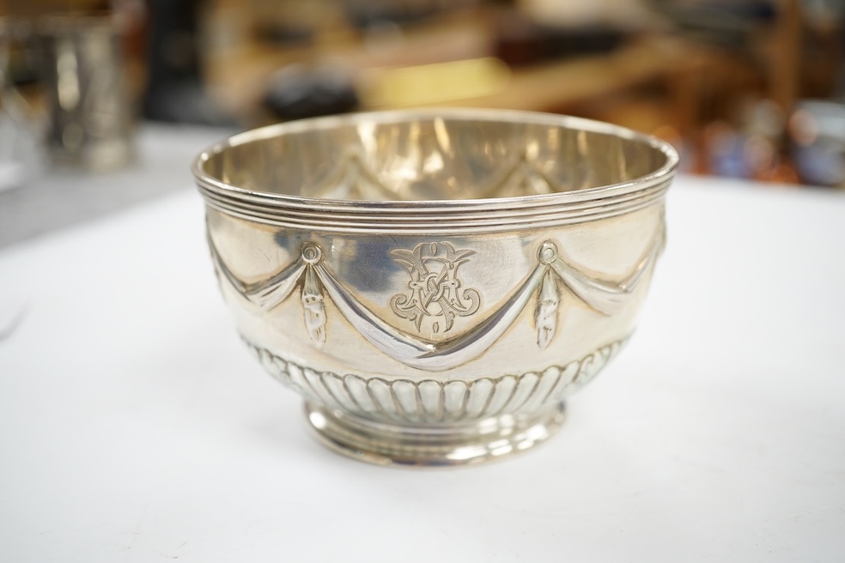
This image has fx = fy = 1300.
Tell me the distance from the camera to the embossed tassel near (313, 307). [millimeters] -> 329 millimeters
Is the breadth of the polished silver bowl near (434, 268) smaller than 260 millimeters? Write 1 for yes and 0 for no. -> 1
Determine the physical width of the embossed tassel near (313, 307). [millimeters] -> 4 millimeters
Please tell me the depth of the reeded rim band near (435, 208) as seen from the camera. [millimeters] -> 310 millimeters
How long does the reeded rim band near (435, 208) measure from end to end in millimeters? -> 115 millimeters
